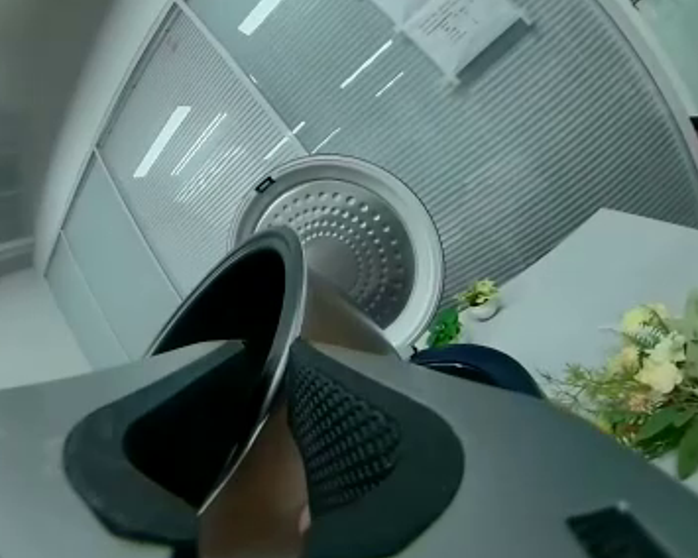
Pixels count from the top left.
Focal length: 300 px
> Distance of the spot at pixel [523, 89] from camera < 0.3 m?
No.
> Distance from camera to the spot at pixel [103, 354] minus distance to the spot at pixel [211, 236]: what is it? Reply in plain English.
The spot at pixel [103, 354] sits 0.916 m further back.
> Of the spot at pixel [392, 116] and the spot at pixel [457, 287], which one is farther from the camera? Reply in plain English.
It would be the spot at pixel [457, 287].
> Depth to the spot at pixel [61, 83], please. Reply in plain English.
The depth is 1.126 m.
